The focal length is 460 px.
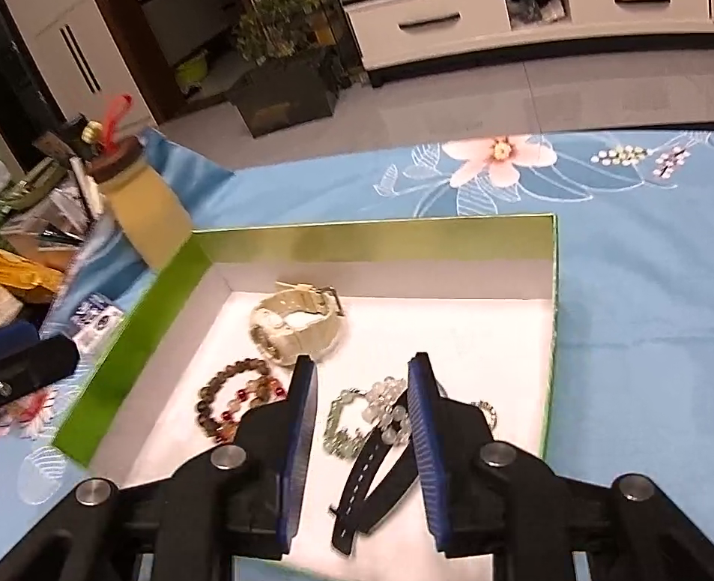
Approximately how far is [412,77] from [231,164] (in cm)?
81.8

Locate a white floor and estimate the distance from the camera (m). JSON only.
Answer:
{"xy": [634, 91], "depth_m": 1.242}

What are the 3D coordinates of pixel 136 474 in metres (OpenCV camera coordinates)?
(-0.162, 0.139, 0.295)

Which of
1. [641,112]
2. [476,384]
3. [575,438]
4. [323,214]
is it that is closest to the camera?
[575,438]

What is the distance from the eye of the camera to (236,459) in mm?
83

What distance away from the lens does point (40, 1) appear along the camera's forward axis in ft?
6.301

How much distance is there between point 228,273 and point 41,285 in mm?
270

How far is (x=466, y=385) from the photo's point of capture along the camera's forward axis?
0.888 ft

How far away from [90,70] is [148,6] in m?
0.590

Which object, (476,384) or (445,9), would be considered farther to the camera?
(445,9)

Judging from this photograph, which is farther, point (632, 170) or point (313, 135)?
point (313, 135)

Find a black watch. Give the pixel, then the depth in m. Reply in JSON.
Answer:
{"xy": [372, 483], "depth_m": 0.243}

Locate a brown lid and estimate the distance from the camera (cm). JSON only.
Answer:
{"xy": [117, 160], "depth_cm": 38.4}

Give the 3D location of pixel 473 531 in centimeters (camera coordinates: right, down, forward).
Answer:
(2.0, 4.2, 7.1)

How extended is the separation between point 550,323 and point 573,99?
1.354 m

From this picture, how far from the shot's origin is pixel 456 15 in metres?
1.458

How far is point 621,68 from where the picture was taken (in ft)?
4.450

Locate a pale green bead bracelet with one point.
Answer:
[364, 411]

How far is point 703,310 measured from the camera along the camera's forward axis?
0.238m

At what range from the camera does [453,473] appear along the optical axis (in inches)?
3.28

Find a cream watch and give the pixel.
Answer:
(293, 326)

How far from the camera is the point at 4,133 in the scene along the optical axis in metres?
2.800
